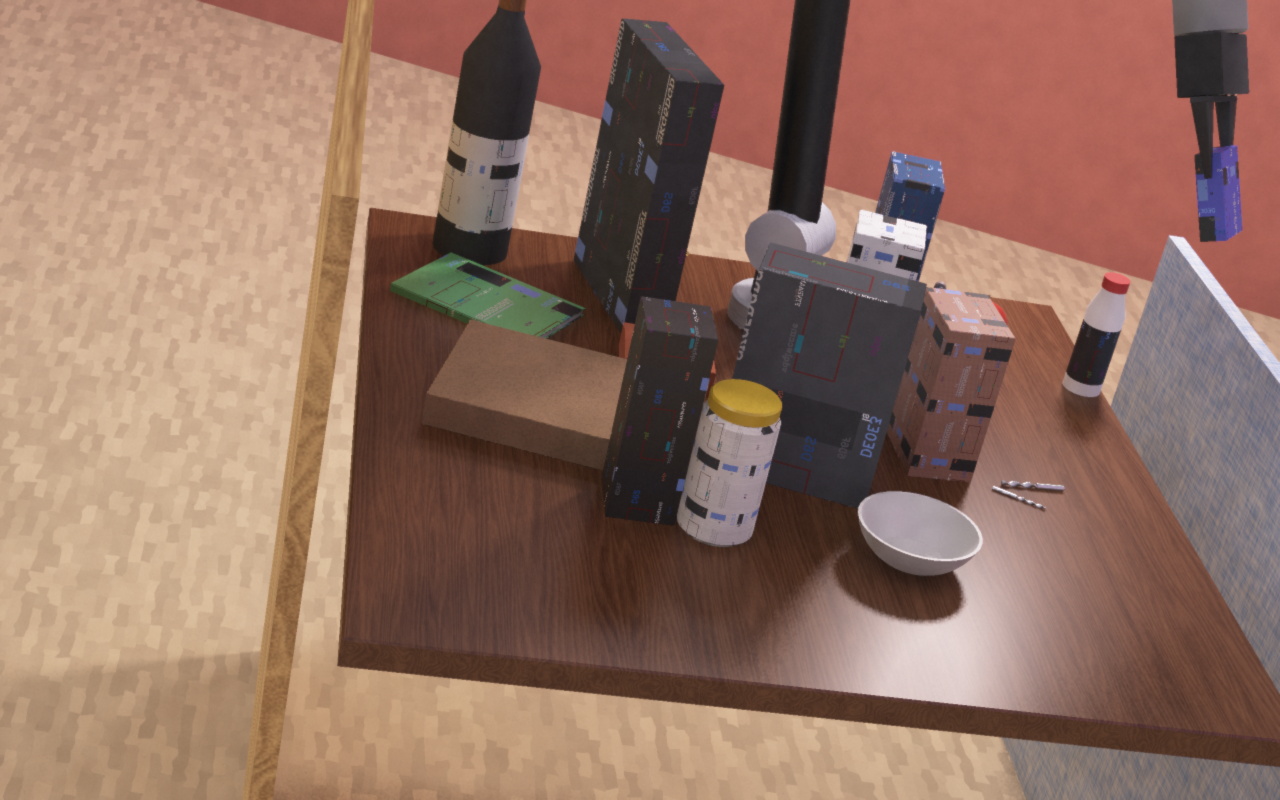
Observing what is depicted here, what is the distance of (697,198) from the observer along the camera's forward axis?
2.25m

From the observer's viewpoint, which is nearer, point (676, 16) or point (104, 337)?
point (104, 337)

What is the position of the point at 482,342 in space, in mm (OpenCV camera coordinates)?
(-162, -59, 2146)

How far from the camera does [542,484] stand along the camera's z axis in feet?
6.52

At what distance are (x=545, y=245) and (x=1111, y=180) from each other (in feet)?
7.77

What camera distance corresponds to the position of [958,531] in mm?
2016

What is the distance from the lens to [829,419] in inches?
79.97

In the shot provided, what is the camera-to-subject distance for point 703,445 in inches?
75.31

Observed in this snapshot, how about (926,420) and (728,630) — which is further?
(926,420)

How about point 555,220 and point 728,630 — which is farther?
point 555,220

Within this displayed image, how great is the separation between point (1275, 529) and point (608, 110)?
0.86 meters

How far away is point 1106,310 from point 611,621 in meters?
0.83

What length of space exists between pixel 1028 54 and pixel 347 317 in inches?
65.90

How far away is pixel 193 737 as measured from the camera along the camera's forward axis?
2600mm

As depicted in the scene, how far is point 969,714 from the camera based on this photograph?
1.80 m

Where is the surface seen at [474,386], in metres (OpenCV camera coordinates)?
(-0.163, -0.013, 2.059)

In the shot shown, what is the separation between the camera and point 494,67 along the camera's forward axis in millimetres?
2286
